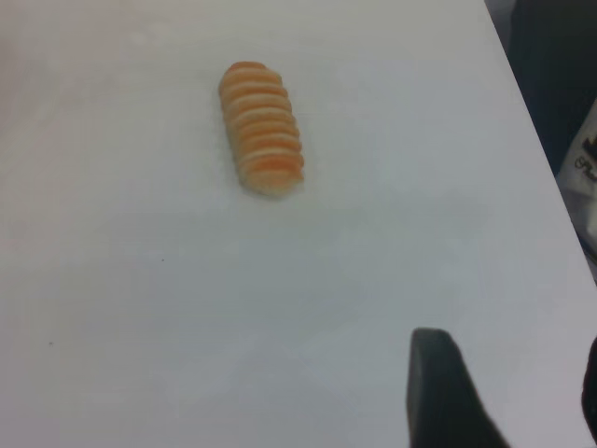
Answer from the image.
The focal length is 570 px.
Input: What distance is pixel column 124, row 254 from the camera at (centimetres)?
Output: 47.4 cm
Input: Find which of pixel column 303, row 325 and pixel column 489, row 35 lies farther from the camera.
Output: pixel column 489, row 35
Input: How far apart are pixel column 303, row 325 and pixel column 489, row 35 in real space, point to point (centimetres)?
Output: 40.1 cm
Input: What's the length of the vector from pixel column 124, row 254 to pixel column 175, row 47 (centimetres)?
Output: 25.0 cm
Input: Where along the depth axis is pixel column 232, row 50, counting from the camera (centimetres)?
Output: 60.4 cm
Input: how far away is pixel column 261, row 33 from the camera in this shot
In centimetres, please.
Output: 61.9 cm
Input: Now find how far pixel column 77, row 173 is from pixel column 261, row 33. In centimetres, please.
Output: 25.0 cm
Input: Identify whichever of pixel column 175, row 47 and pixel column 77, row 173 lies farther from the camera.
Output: pixel column 175, row 47
